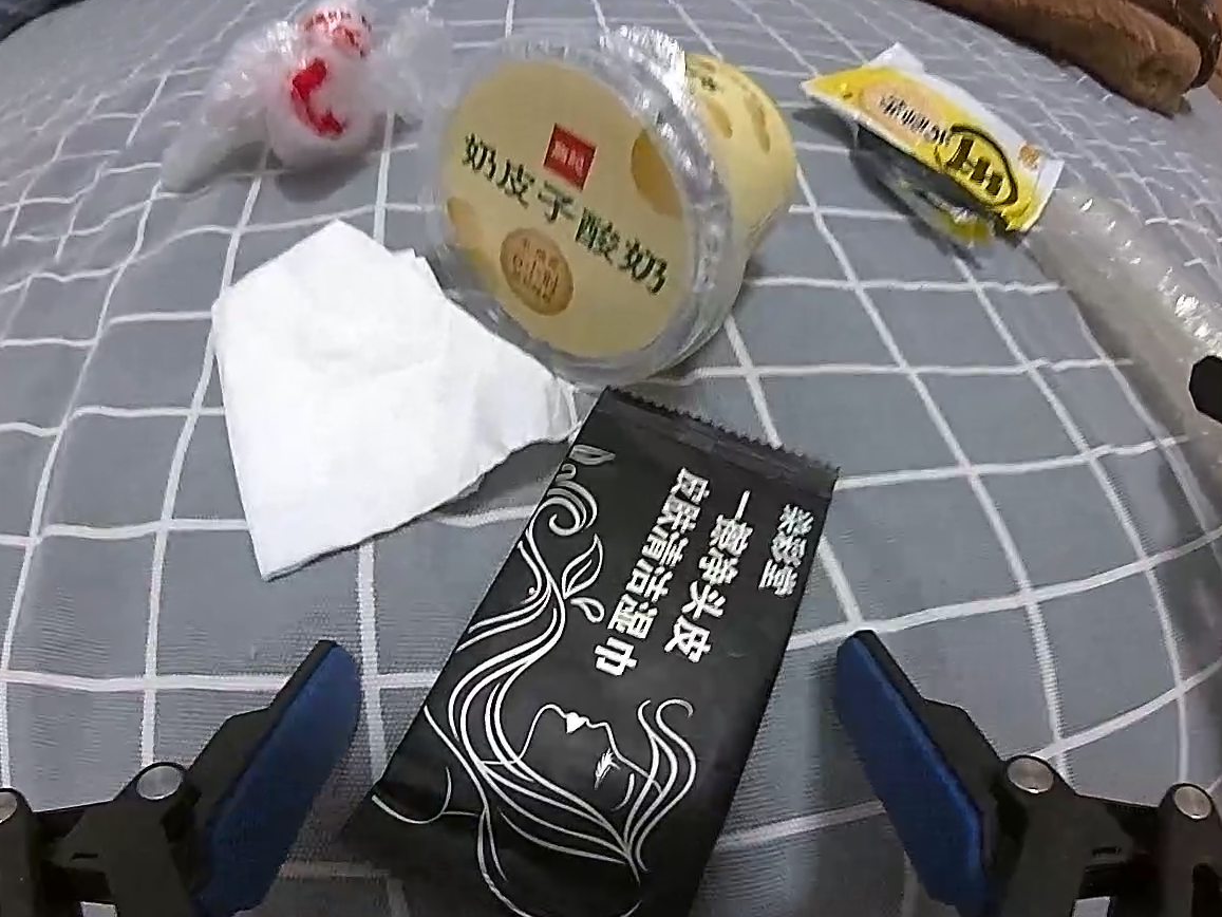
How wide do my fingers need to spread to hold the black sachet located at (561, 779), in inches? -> 2.3 inches
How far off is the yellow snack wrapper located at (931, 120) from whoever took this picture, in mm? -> Its depth is about 216 millimeters.
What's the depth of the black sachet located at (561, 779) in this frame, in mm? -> Close to 105 millimeters.
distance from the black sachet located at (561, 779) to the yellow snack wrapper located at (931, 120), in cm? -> Around 27.3 centimeters.
